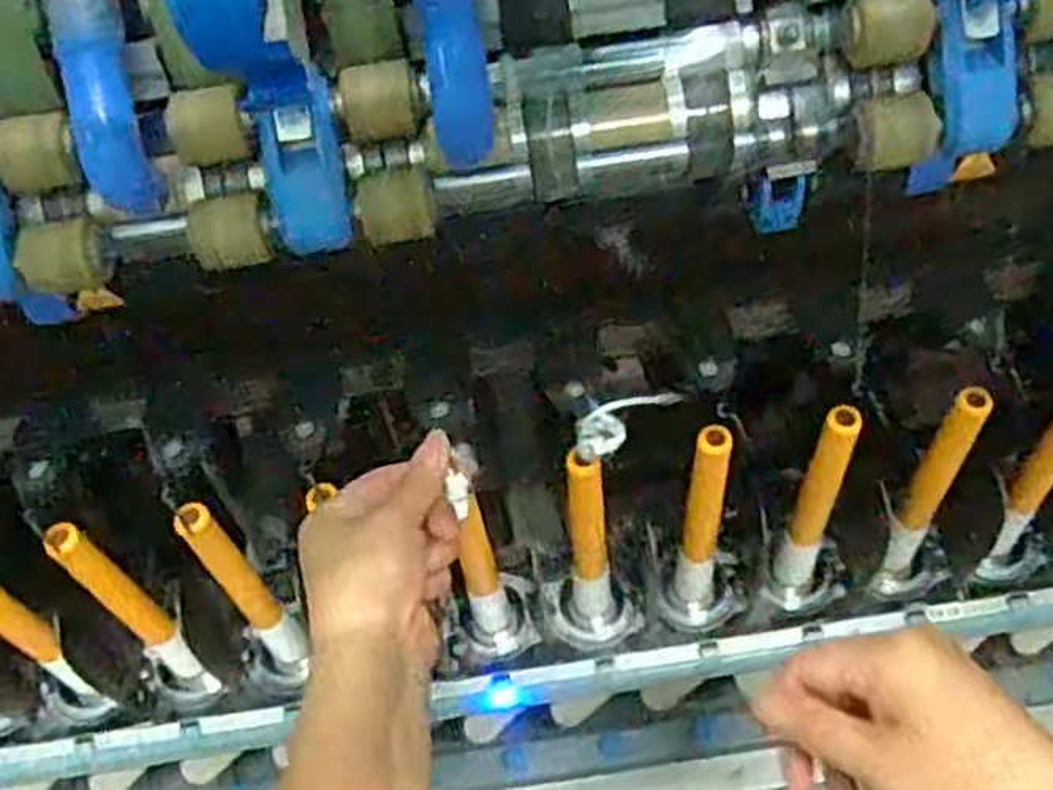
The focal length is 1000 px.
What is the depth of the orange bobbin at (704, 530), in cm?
61.2
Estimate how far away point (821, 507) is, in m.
0.600
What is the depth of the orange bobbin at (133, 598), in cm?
60.1
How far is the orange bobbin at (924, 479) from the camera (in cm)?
61.9
